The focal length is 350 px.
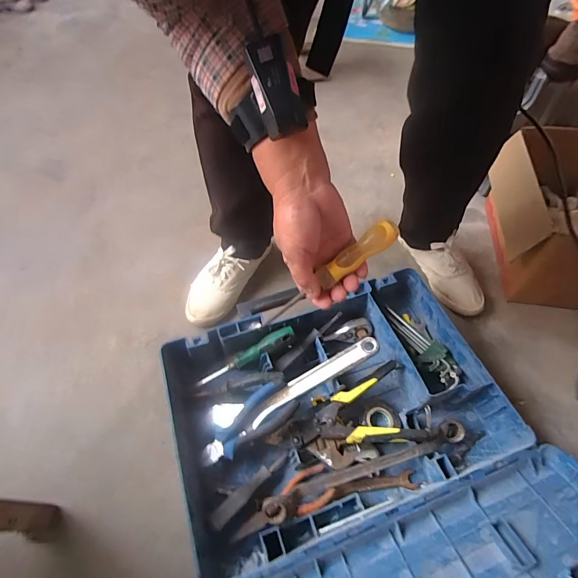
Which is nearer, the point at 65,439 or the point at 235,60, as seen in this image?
the point at 235,60

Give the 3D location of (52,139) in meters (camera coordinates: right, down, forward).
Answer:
(-0.748, -0.472, 1.120)

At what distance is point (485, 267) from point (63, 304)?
2.848 ft

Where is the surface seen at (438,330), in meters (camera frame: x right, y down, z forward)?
(0.260, 0.073, 0.616)

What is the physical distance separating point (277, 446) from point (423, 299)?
0.351 meters

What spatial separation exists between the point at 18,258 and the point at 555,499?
1.003 meters

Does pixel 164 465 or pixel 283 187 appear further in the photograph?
pixel 164 465

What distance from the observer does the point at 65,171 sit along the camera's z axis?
1006 millimetres

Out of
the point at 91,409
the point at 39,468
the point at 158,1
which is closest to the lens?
the point at 158,1

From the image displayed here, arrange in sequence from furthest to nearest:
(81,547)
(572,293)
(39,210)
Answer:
(39,210) → (572,293) → (81,547)

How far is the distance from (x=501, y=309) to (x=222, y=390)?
55.2cm

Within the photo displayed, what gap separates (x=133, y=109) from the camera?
1.231m

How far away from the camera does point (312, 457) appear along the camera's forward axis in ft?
1.731

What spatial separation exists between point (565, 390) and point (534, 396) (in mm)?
56

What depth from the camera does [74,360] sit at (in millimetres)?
631

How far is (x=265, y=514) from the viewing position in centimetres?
45.9

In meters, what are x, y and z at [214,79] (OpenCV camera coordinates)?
(-0.067, -0.189, 0.318)

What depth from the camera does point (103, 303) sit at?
70.6 centimetres

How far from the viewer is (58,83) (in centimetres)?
136.2

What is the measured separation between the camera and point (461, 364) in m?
0.577

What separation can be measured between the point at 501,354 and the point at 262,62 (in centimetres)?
63.3

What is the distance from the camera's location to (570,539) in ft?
1.270

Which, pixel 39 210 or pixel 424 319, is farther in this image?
pixel 39 210
